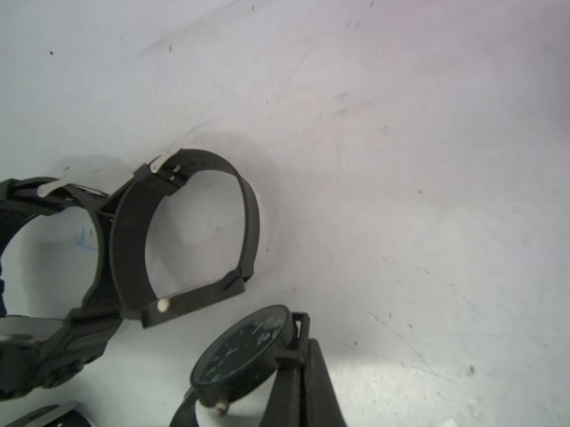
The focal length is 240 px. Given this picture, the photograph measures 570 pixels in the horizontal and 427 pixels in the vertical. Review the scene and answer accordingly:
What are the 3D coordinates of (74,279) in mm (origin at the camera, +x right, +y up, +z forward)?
(-106, -31, 127)

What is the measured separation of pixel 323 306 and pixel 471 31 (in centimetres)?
14.4

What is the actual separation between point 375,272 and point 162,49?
149 mm

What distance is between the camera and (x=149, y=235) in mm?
124

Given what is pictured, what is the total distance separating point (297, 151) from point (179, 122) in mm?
61

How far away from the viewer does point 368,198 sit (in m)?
0.114

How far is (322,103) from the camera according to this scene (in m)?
0.117

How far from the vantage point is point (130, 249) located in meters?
0.107

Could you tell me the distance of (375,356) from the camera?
113 mm

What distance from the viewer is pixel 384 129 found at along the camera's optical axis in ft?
0.375

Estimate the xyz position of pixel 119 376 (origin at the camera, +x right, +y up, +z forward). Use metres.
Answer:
(-0.082, -0.076, 0.124)

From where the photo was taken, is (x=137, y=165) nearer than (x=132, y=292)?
No

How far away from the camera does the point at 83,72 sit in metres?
0.129

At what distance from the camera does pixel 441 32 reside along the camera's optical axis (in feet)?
0.370

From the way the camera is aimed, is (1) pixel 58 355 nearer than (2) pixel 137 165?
Yes

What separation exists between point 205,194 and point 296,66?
0.075 m
